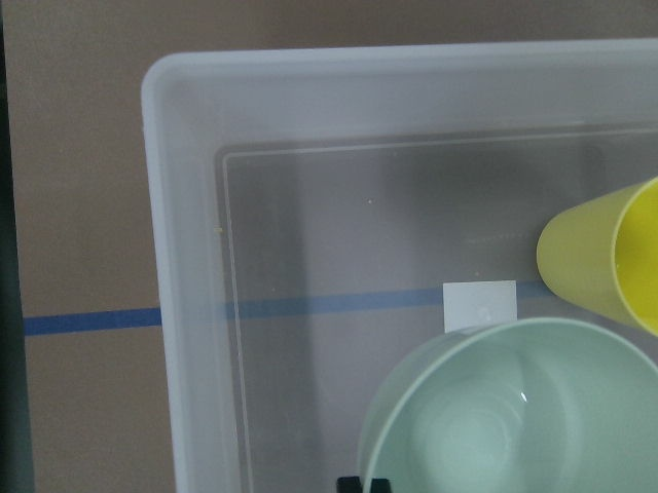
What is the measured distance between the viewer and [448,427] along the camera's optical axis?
9.07 inches

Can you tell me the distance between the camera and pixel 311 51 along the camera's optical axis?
175 millimetres

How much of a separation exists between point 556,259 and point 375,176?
0.11m

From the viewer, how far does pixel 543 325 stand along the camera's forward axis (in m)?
0.20

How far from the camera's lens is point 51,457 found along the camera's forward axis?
26.1 centimetres

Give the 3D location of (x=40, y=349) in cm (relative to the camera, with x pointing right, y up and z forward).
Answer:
(-15.8, -5.5, 26.0)

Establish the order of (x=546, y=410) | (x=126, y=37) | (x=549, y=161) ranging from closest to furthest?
(x=546, y=410) → (x=126, y=37) → (x=549, y=161)

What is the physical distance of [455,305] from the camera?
28.5 centimetres

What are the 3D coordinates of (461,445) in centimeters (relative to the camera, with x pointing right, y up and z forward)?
(6.3, -9.4, 22.9)

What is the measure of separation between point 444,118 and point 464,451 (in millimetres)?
177

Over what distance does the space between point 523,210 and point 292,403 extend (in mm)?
179

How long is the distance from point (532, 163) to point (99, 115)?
25.2 cm

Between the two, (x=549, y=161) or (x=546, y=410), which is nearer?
(x=546, y=410)

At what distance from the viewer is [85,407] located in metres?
0.26

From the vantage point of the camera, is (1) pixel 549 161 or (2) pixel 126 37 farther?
(1) pixel 549 161

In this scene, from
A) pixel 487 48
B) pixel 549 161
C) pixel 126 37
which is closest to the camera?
pixel 487 48

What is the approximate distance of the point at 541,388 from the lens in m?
0.22

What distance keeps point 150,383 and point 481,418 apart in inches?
6.96

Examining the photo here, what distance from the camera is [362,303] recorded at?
27.9 cm

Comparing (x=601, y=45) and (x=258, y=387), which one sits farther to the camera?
(x=258, y=387)

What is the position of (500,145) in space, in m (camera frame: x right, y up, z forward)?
(0.103, 0.063, 0.288)

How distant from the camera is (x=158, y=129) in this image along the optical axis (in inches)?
6.82

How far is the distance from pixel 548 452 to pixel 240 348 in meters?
0.16
